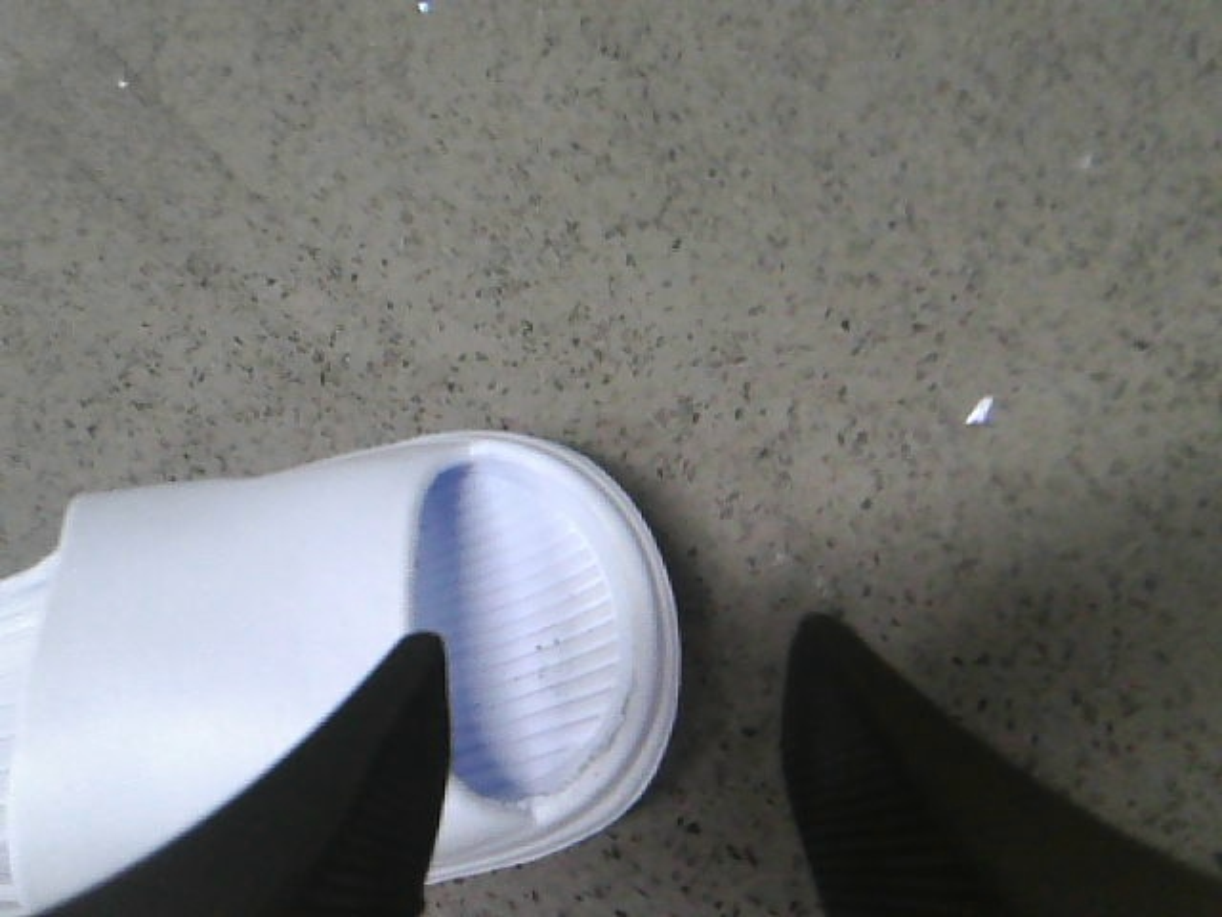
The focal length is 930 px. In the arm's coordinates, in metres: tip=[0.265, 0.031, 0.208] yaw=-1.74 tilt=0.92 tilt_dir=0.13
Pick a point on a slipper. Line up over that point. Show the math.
Slipper: pixel (201, 619)
Where the gripper would land: (780, 787)
Offset right in the picture ≈ -0.101 m
Offset up in the picture ≈ 0.033 m
Picture right, in the arm's axes = (cos(yaw), sin(yaw)) = (cos(-1.74), sin(-1.74)) = (-0.168, -0.986)
Picture up, in the arm's axes = (-sin(yaw), cos(yaw)) = (0.986, -0.168)
Move = offset right * picture right + offset up * picture up = -0.101 * (-0.168, -0.986) + 0.033 * (0.986, -0.168) = (0.050, 0.094) m
Goal = tip + move = (0.265, 0.031) + (0.050, 0.094) = (0.315, 0.125) m
Length of the move = sqrt(0.050^2 + 0.094^2) = 0.106 m
Lined up to begin with (within 0.02 m)? 0.106 >= 0.02, so no
